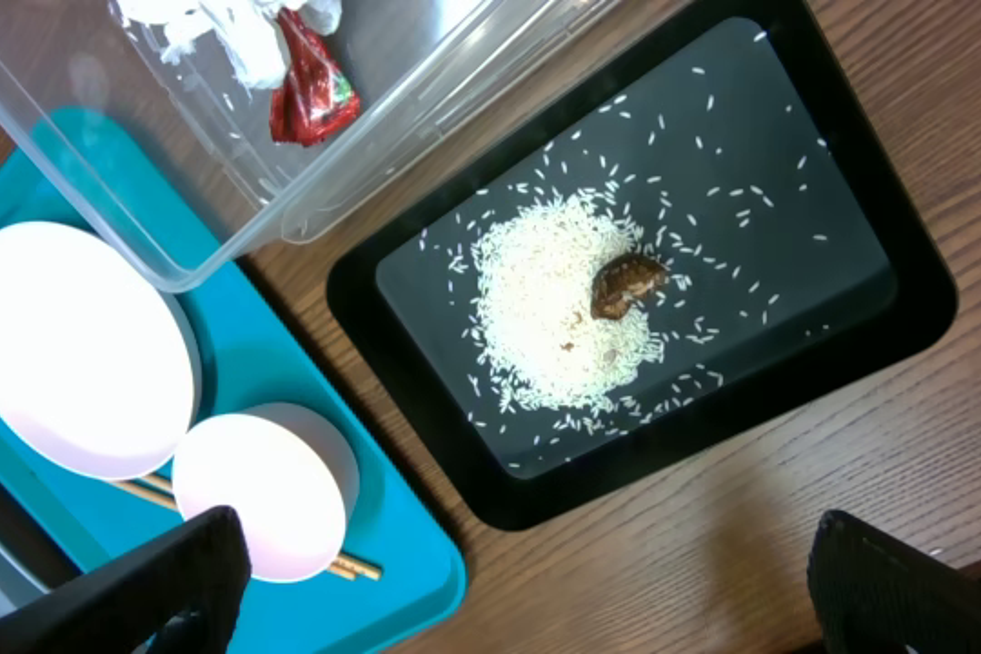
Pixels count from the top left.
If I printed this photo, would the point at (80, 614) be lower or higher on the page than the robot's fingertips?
Lower
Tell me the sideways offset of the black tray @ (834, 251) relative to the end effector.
Right: 156 mm
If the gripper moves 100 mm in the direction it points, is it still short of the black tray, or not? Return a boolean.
True
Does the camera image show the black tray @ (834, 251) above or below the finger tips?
Above
